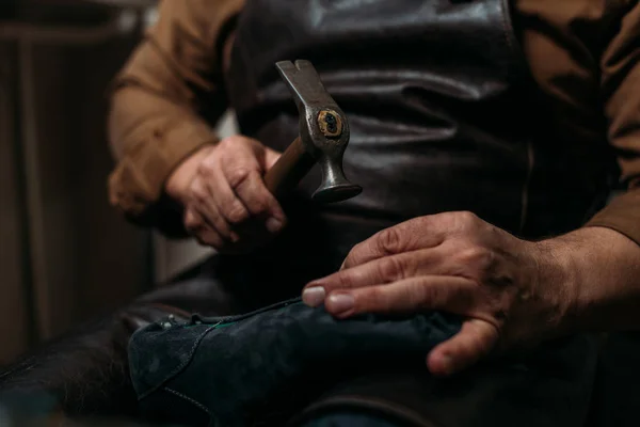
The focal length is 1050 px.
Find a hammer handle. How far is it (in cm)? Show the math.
Pixel: (289, 169)
Endpoints: (271, 192), (303, 145)
Size in pixels = sqrt((303 - 271)**2 + (192 - 145)**2) = 57 px
Actual size ~ 4.4 cm
Depth = focal length * actual size / size in pixels = 1050 * 4.4 / 57 = 81.1 cm
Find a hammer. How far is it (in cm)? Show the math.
Pixel: (313, 138)
Endpoints: (305, 61), (320, 202)
Size in pixels = sqrt((320 - 305)**2 + (202 - 61)**2) = 142 px
Actual size ~ 10.1 cm
Depth = focal length * actual size / size in pixels = 1050 * 10.1 / 142 = 74.7 cm
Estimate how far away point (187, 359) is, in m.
0.735
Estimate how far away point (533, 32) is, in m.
0.849
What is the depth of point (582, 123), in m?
0.878
